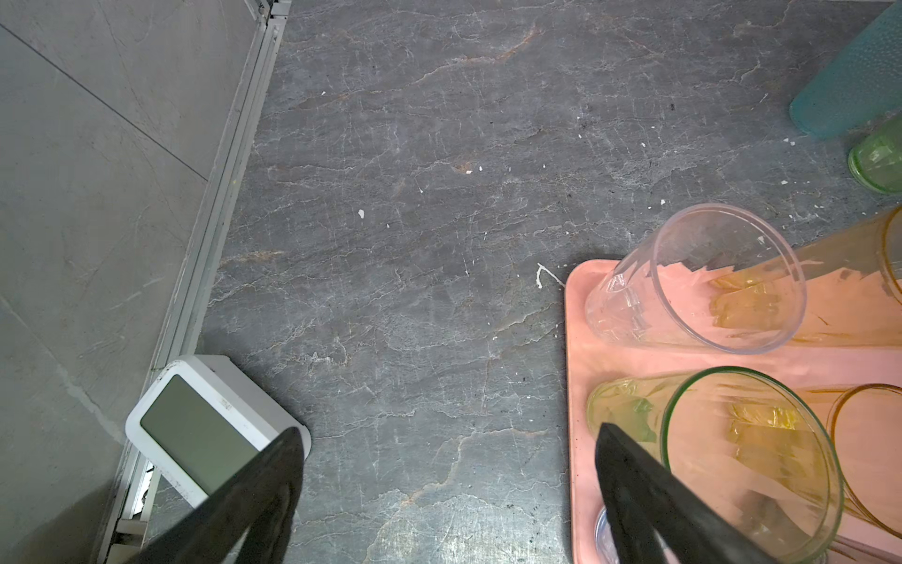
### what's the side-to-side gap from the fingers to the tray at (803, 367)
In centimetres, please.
33.2 to the right

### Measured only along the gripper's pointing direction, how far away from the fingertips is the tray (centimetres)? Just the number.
15.9

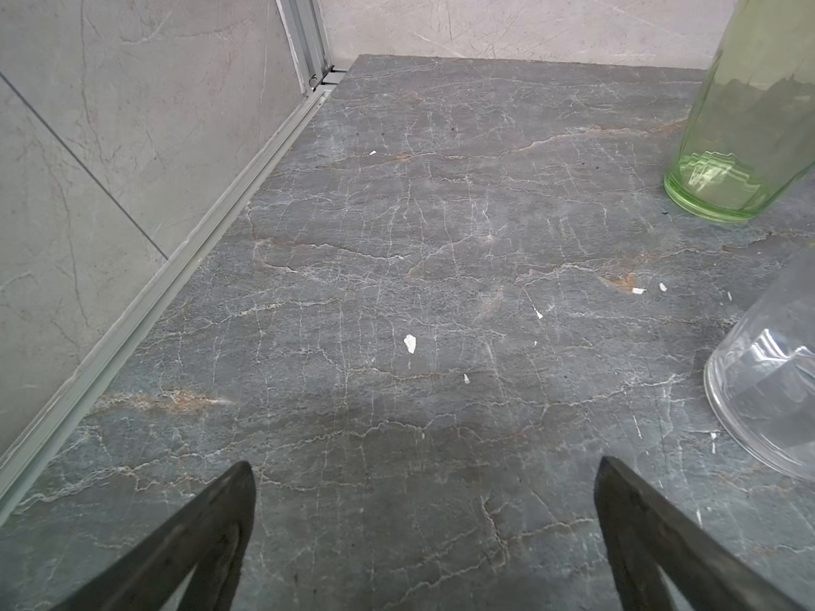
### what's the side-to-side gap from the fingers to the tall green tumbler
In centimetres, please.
17.6 to the right

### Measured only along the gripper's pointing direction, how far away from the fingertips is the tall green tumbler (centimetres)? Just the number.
11.7

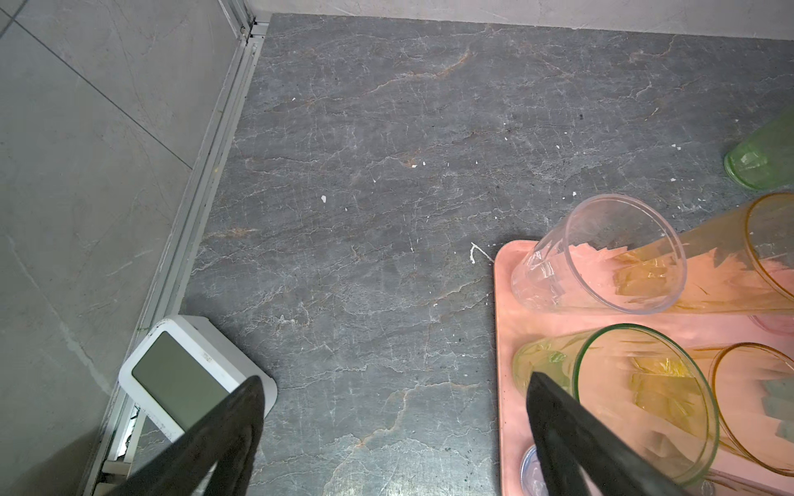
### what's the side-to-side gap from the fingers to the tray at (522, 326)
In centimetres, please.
14.5 to the right

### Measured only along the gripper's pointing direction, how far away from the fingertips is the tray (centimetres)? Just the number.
17.5

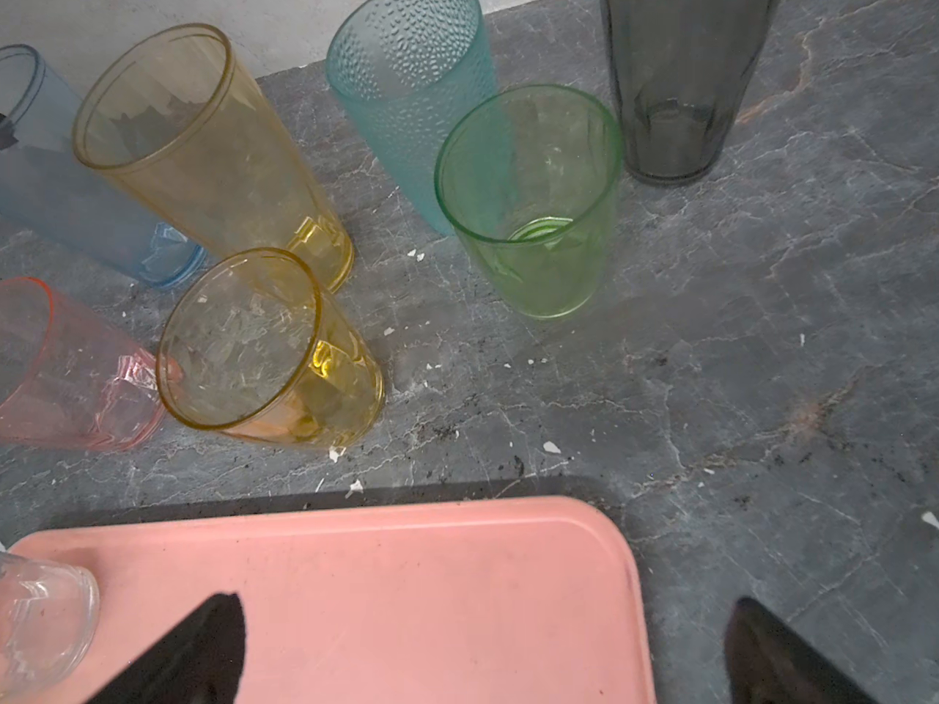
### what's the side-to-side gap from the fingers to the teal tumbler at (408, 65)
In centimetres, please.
3.8 to the left

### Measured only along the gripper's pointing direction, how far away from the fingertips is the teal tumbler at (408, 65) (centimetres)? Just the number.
25.0

